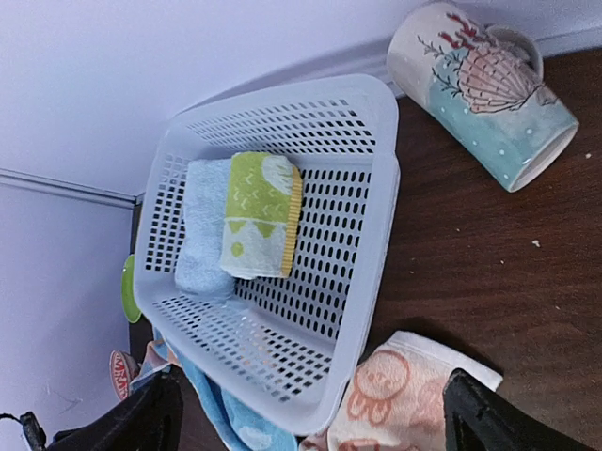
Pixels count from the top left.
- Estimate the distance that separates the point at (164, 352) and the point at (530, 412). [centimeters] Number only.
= 51.9
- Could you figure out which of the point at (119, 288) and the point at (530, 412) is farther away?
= point at (119, 288)
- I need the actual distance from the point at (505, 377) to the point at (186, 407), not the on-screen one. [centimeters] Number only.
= 49.2
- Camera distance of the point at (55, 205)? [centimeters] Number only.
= 59.7
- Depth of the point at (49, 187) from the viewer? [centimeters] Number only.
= 57.7
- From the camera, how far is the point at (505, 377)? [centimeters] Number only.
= 20.1
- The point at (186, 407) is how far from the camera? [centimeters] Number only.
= 46.4
